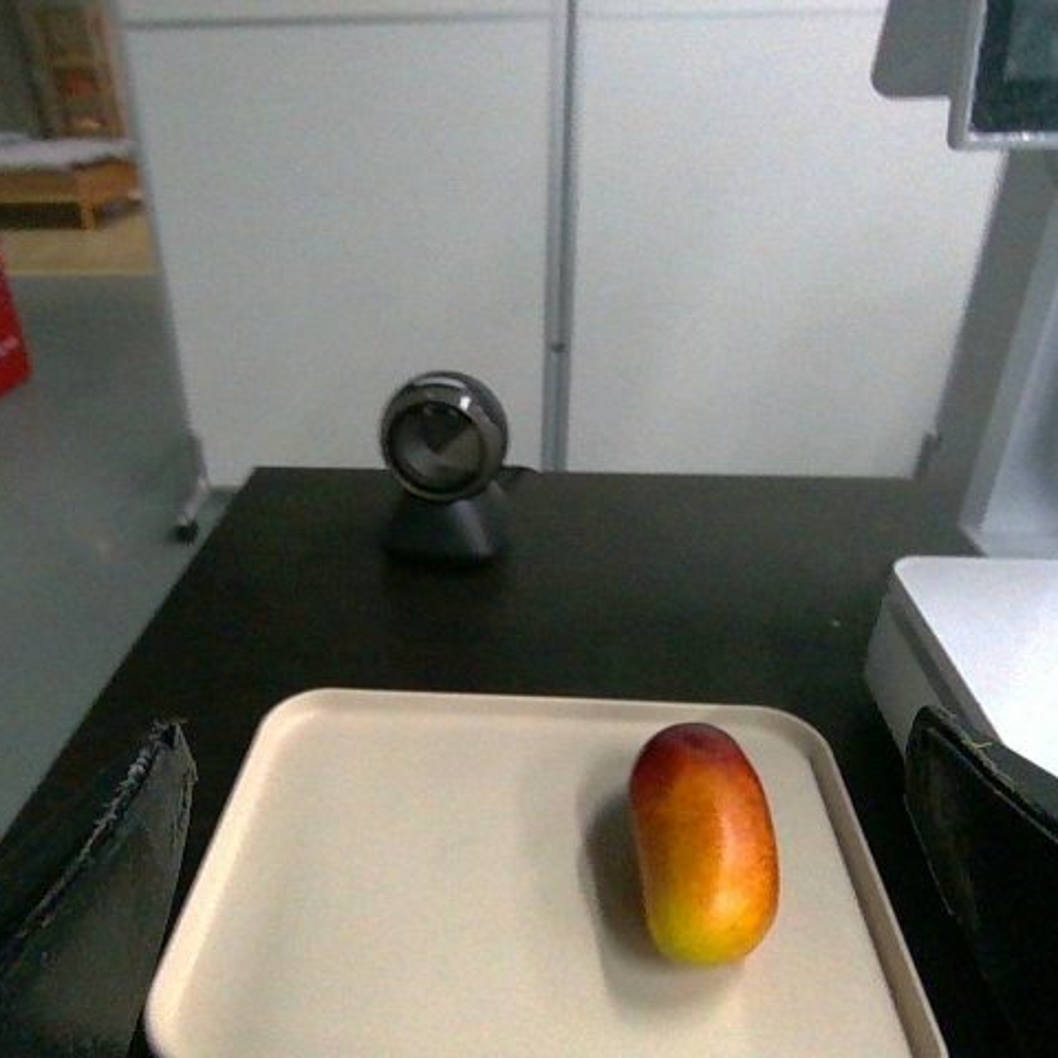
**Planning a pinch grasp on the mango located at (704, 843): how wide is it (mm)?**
~58mm

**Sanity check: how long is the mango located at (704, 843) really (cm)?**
~10.4cm

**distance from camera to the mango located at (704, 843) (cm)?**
~35.3cm

